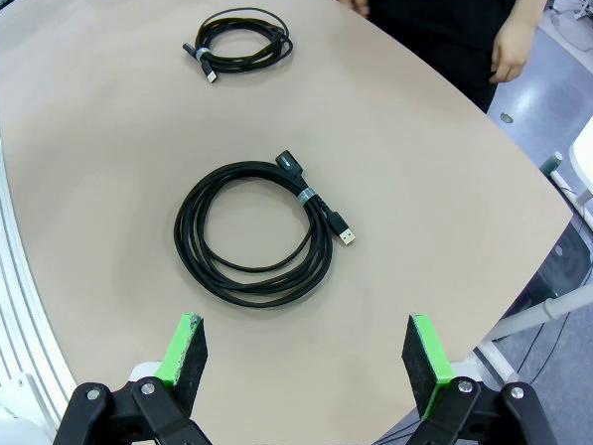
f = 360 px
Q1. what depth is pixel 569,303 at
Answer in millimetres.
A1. 684 millimetres

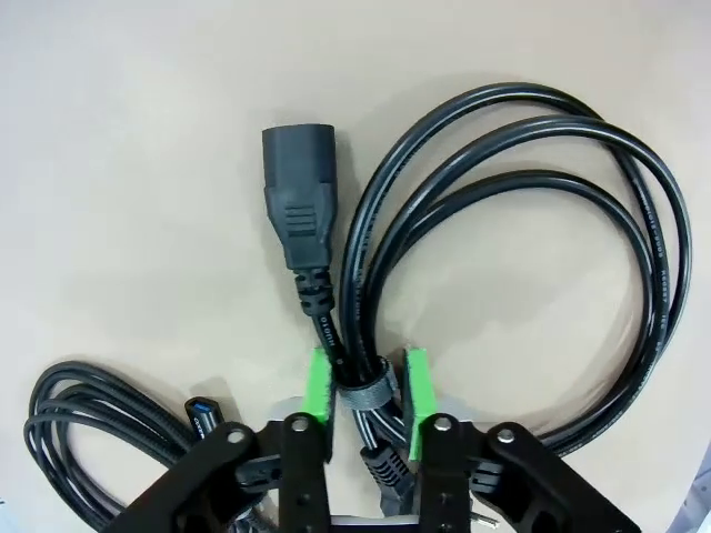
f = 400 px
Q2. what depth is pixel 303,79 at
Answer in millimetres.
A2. 119 millimetres

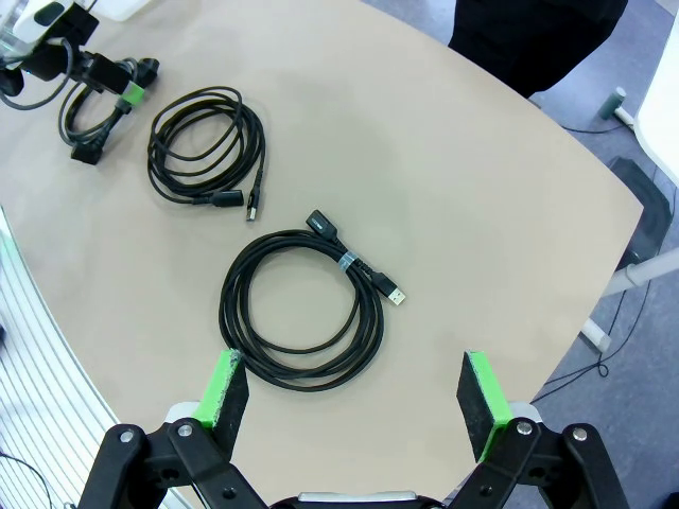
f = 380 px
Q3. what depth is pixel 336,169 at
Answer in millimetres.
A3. 400 millimetres

